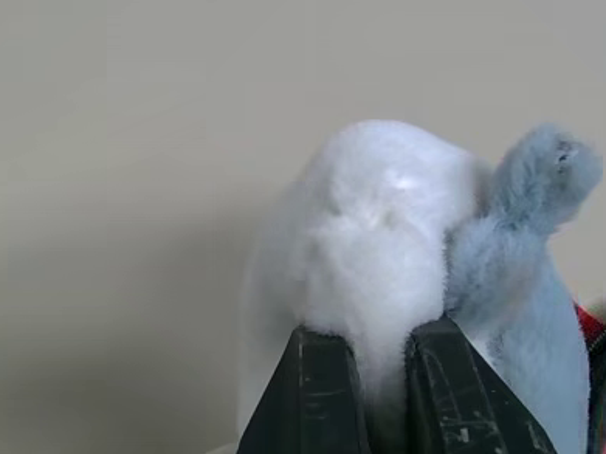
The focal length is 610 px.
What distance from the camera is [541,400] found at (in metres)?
0.095

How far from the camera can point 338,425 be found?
64 millimetres

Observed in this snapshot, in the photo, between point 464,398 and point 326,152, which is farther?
point 326,152

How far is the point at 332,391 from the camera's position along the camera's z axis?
0.069 meters

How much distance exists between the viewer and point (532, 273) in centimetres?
9.6

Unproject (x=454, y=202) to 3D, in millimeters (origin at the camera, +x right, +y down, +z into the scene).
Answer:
(25, -4, 99)

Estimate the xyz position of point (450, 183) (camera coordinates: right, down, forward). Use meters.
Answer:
(0.024, -0.007, 0.101)

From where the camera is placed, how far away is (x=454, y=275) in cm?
9.2

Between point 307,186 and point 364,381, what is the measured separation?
0.127ft

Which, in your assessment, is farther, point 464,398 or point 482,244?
point 482,244

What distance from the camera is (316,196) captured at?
3.98 inches

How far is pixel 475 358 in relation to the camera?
7.6cm

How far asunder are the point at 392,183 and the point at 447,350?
0.031 m

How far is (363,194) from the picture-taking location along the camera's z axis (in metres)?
0.096

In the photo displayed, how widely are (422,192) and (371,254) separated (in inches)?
0.67

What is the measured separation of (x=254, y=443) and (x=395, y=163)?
5.3cm

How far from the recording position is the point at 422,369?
0.074m

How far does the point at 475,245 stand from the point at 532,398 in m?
0.026

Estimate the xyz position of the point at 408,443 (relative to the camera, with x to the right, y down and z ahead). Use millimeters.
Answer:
(14, 28, 77)

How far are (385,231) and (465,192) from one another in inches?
0.75
